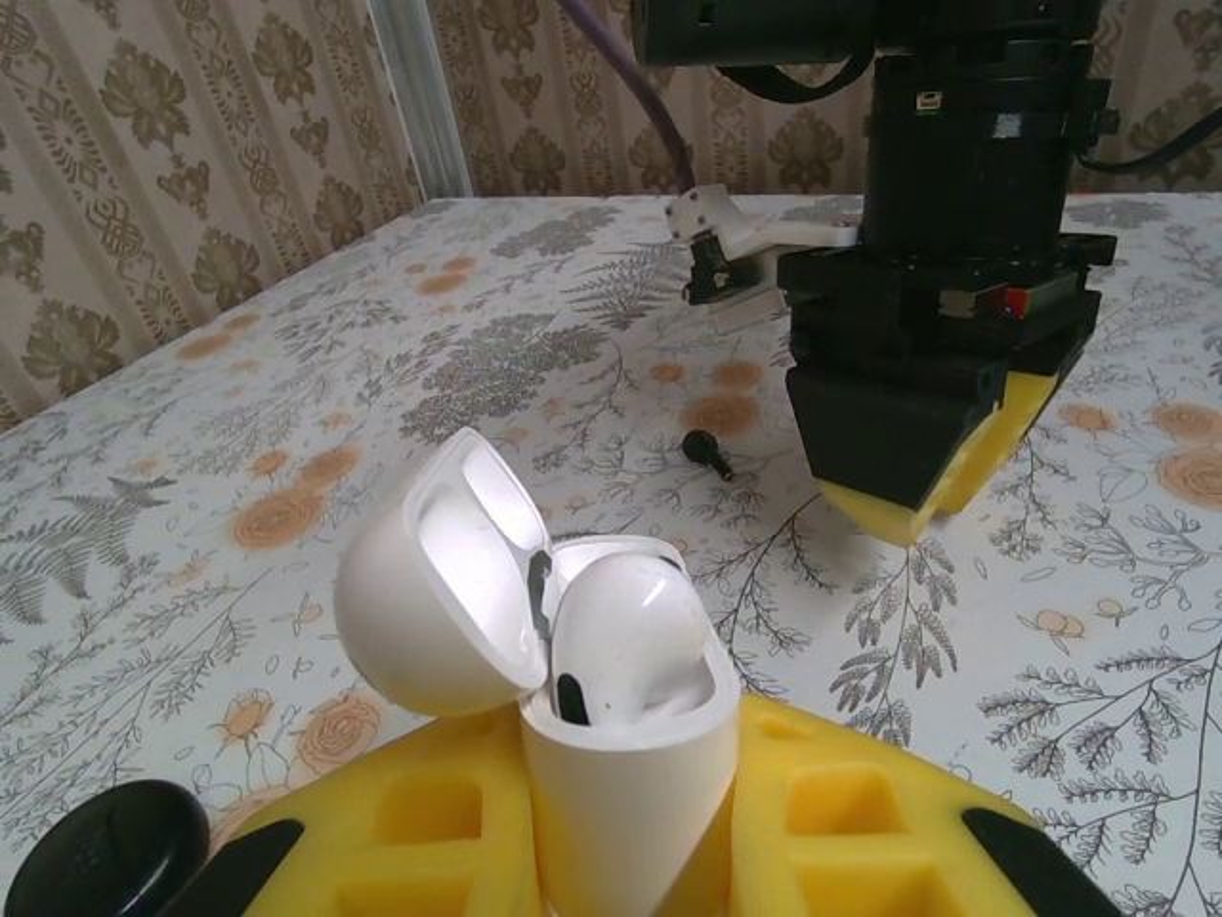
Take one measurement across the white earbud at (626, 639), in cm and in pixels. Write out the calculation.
Actual span ≈ 1.5 cm
Opposite edges: (552, 639), (711, 639)
Apparent span = 711 − 552 = 159 px
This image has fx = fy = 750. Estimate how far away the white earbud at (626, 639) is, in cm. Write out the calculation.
Distance = focal length × actual span ÷ apparent span = 750 × 1.5 ÷ 159 = 7.1 cm
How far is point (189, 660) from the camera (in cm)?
28.6
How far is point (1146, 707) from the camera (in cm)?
21.3
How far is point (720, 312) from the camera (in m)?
0.28
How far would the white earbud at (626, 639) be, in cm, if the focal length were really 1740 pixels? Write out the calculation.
Distance = focal length × actual span ÷ apparent span = 1740 × 1.5 ÷ 159 = 16.4 cm
